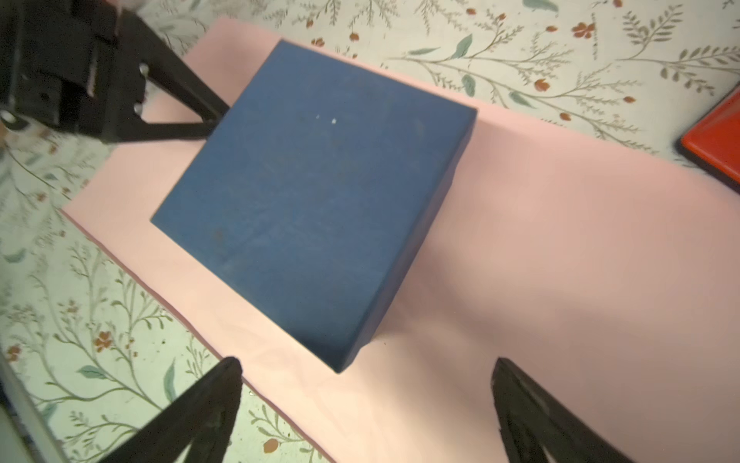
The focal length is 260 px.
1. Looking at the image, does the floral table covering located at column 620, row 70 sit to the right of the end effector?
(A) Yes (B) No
(A) Yes
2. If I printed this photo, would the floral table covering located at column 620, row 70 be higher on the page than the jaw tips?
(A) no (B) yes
(B) yes
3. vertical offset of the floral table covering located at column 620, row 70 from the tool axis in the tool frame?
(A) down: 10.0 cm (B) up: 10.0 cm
(B) up: 10.0 cm
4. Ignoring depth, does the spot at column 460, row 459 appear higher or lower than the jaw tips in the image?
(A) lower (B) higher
(A) lower
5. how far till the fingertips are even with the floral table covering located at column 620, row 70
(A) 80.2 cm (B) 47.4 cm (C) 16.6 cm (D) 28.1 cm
(C) 16.6 cm
